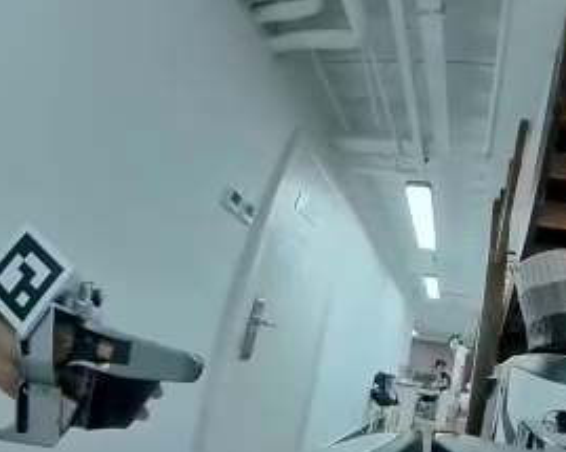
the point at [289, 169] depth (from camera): 1.88 meters
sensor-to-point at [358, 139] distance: 2.15 meters
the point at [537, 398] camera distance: 0.71 meters
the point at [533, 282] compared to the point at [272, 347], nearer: The point at [533, 282]
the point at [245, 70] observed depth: 1.53 meters
